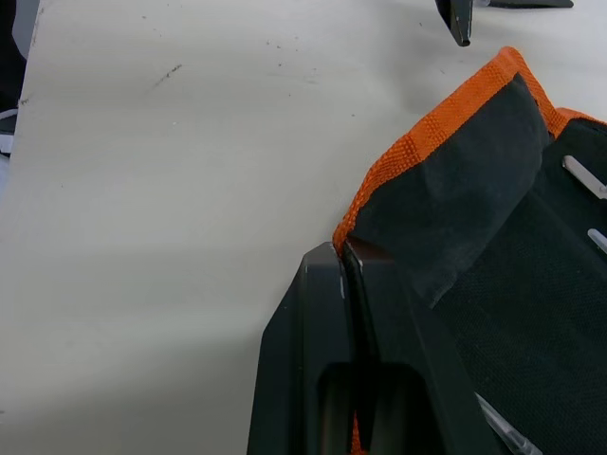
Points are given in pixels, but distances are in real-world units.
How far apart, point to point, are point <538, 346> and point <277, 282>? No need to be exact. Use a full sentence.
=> The distance from point <538, 346> to point <277, 282> is 8 centimeters.
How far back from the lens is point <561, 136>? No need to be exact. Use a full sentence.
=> From where the picture was taken, point <561, 136> is about 17 centimeters away.
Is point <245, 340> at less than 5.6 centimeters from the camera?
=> no
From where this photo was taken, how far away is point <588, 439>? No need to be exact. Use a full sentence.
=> Point <588, 439> is at a depth of 10 centimeters.
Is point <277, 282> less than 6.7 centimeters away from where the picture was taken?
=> no
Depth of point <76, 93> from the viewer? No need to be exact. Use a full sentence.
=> From the viewpoint of this photo, point <76, 93> is 11 centimeters away.
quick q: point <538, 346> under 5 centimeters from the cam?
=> no
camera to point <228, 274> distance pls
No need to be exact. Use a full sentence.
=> Judging by eye, point <228, 274> is 9 centimeters from the camera.
